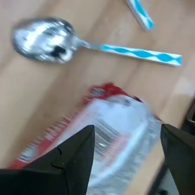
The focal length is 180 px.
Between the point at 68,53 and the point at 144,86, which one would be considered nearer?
the point at 68,53

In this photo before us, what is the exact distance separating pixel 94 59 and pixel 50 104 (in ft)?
0.22

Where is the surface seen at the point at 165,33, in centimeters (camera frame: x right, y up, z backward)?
(9.0, 8.5, -22.7)

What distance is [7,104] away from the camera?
6.51 inches

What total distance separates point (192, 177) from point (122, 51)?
0.482 feet

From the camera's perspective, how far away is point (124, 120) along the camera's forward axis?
0.516ft

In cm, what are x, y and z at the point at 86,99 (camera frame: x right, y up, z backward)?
(-1.0, -0.2, -15.9)

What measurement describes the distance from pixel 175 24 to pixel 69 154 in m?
0.24

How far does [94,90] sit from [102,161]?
0.06 metres

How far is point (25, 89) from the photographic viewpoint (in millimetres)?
170

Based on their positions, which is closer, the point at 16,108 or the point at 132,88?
the point at 16,108

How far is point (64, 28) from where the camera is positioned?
0.17m

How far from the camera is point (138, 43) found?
8.39 inches

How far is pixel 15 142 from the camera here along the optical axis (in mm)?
170

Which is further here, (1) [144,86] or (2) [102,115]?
(1) [144,86]

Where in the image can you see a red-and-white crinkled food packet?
(97, 135)

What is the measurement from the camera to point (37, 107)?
175mm

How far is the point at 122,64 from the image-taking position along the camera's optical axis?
0.21 m
